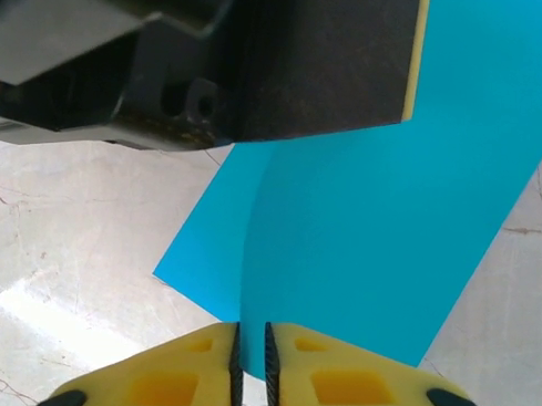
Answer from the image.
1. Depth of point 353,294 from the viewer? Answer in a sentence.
I'd say 6.3 inches.
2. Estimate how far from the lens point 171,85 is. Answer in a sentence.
Point 171,85 sits about 2.4 inches away.
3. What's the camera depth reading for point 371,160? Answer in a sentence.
The depth is 6.3 inches.
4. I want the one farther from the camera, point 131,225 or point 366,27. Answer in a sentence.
Point 131,225 is the farther one.
